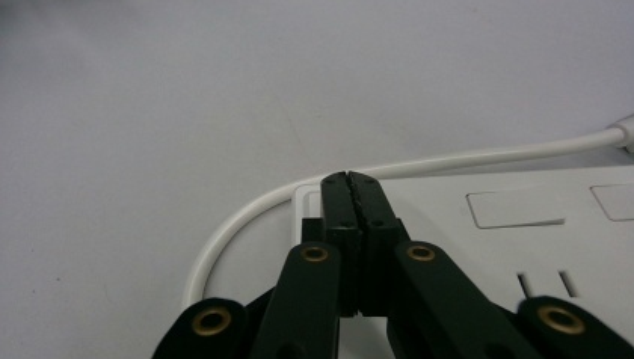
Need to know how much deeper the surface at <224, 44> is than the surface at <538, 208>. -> Approximately 10.8cm
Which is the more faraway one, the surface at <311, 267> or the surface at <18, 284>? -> The surface at <18, 284>
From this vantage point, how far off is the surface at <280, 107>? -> Approximately 18.2cm
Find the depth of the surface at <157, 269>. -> Approximately 13.2cm
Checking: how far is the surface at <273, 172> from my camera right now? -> Approximately 15.7cm
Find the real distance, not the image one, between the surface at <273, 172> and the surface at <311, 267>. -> Approximately 9.5cm
